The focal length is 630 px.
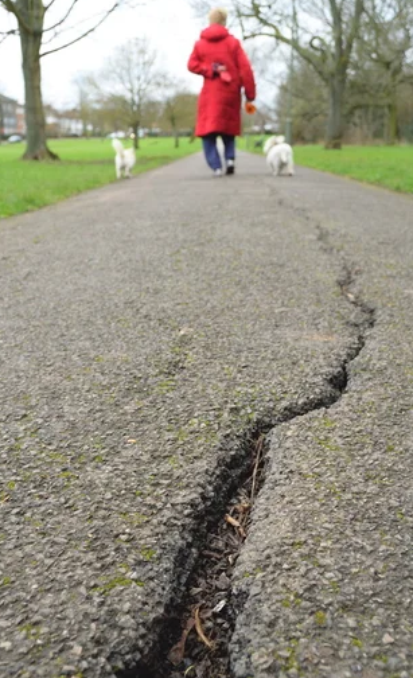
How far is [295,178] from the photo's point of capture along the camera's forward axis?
39.9ft

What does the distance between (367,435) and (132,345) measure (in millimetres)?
1104

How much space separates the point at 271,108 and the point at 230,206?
50.0 metres

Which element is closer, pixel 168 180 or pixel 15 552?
pixel 15 552

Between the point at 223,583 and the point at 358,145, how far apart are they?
1481 inches

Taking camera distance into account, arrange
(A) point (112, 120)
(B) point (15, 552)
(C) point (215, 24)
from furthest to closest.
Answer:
(A) point (112, 120) > (C) point (215, 24) > (B) point (15, 552)

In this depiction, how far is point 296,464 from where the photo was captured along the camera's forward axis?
5.20 feet

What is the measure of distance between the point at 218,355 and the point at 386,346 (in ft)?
2.18

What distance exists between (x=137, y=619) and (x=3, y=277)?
10.0 ft

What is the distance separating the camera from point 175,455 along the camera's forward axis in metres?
1.62

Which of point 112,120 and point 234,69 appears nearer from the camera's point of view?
point 234,69

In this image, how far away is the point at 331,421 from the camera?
5.94 feet

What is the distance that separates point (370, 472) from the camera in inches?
60.1

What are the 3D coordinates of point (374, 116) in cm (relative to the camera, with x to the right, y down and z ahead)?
(1319, -1747, 4991)

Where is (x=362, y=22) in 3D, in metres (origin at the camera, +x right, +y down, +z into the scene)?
(6.75, -13.71, 27.57)

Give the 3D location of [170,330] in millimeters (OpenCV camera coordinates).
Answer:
(-155, -37, 2702)

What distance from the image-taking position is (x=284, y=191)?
8877 millimetres

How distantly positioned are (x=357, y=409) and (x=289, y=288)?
1.56m

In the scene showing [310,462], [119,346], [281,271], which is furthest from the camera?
[281,271]

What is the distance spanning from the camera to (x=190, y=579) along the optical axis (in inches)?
48.3

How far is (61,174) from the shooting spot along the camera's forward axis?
524 inches

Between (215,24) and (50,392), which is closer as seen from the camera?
(50,392)

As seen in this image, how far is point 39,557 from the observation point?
1216 millimetres
